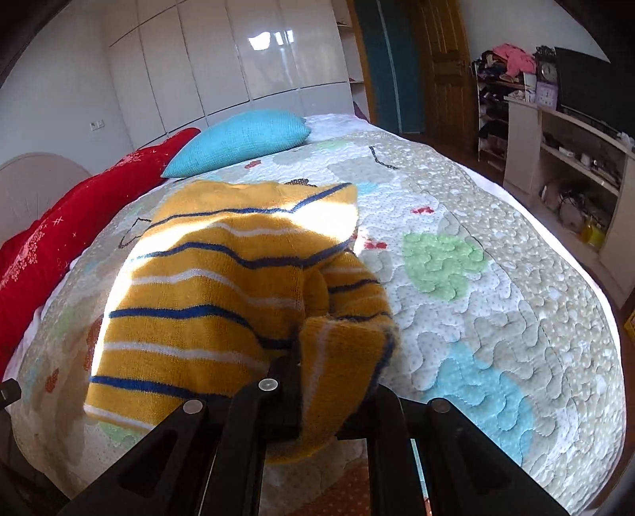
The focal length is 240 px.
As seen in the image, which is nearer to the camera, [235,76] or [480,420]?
[480,420]

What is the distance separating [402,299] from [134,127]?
270.2cm

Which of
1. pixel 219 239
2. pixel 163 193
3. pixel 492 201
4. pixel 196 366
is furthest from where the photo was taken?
pixel 163 193

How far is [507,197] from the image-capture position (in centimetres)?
24.3

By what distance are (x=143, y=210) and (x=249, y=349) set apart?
622 millimetres

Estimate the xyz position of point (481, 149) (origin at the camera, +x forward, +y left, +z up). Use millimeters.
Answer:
(1607, -1521, 1124)

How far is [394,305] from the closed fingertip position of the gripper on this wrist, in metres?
0.071

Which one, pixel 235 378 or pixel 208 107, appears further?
pixel 208 107

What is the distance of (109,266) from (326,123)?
952 mm

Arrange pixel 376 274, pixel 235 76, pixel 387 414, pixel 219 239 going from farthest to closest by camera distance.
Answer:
pixel 235 76, pixel 376 274, pixel 219 239, pixel 387 414

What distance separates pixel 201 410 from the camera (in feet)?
0.212

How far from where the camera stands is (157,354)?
91 millimetres

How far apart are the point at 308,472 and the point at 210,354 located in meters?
0.084

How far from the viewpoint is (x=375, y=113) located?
2394 mm

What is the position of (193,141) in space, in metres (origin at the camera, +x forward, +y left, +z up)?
(0.569, 0.348, 0.383)

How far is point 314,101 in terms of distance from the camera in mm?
1701

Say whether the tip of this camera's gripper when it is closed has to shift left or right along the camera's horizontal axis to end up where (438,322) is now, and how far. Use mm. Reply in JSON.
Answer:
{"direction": "right", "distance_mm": 84}

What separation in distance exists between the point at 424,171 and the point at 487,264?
0.215 metres

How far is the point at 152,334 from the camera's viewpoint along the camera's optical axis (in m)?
0.097

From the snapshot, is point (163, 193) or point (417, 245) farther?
point (163, 193)

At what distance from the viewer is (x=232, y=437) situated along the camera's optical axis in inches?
2.06

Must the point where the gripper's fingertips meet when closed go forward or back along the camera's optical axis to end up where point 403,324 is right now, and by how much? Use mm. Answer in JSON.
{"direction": "forward", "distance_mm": 26}

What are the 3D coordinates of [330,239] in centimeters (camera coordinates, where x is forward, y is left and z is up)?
(13.8, -1.0, 2.0)

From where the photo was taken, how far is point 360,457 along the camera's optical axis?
101 mm

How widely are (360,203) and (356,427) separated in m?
0.262

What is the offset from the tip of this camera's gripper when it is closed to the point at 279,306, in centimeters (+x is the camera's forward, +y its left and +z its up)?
(-0.9, 1.8, 2.0)

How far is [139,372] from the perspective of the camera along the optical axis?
0.278 ft
